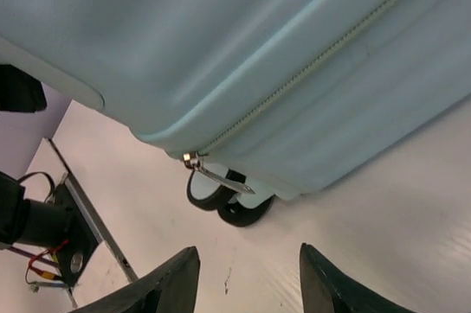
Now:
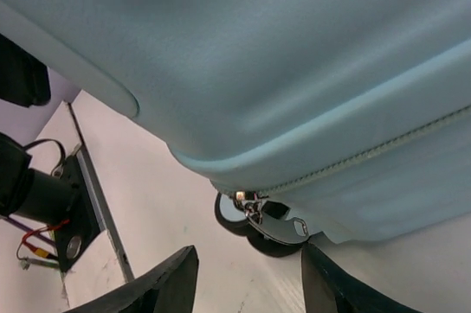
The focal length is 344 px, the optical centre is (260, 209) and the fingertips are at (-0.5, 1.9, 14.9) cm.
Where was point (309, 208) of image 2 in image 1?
[247, 165]
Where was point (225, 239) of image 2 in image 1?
[204, 220]
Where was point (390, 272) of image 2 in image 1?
[340, 224]
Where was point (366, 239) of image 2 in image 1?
[309, 191]
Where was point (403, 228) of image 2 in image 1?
[334, 175]
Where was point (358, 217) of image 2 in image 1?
[292, 170]
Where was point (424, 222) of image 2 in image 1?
[351, 165]
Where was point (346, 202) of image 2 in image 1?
[274, 156]
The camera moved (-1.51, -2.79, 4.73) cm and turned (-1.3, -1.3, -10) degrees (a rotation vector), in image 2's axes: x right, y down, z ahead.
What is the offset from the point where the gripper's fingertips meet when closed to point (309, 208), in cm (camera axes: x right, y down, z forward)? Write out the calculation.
Match in image 1: (247, 165)
Lens distortion: small
Without the rotation = (247, 165) rotated by (1.3, 1.3, 10) degrees = (263, 156)
Disparity in y = 156 − 208 = -52 px
Pixels from centre = 156 − 209 = -53 px
Depth = (focal length × move down − pixels from centre × move ahead) ÷ disparity = (344 × (-2.79) − (-53) × 4.73) ÷ (-52) = (-959.76 − (-250.69)) ÷ (-52) = -709.07 ÷ (-52) = 13.6 cm
Right of the camera = (x − centre x) × depth ÷ focal length = (309 − 260) × 13.6 ÷ 344 = 1.9 cm
Down from the camera = (y − centre y) × depth ÷ focal length = (208 − 209) × 13.6 ÷ 344 = 0.0 cm
Offset = (right, down, depth) − fingertips = (1.9, 0.0, 13.6) − (-0.5, 1.9, 14.9) = (2.4, -1.9, -1.3) cm
Would the fingertips close on that exact spot? no
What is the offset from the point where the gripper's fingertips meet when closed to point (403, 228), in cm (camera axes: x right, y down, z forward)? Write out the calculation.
Match in image 1: (334, 175)
Lens distortion: small
Without the rotation = (334, 175) rotated by (1.3, 1.3, 10) degrees = (348, 181)
Disparity in x = 348 − 403 = -55 px
Pixels from centre = 348 − 260 = 88 px
Depth = (focal length × move right − pixels from centre × move ahead) ÷ disparity = (344 × (-1.51) − 88 × 4.73) ÷ (-55) = (-519.44 − 416.24) ÷ (-55) = -935.68 ÷ (-55) = 17.0 cm
Right of the camera = (x − centre x) × depth ÷ focal length = (403 − 260) × 17.0 ÷ 344 = 7.1 cm
Down from the camera = (y − centre y) × depth ÷ focal length = (228 − 209) × 17.0 ÷ 344 = 0.9 cm
Offset = (right, down, depth) − fingertips = (7.1, 0.9, 17.0) − (-0.5, 1.9, 14.9) = (7.6, -1.0, 2.1) cm
Would the fingertips close on that exact spot? no
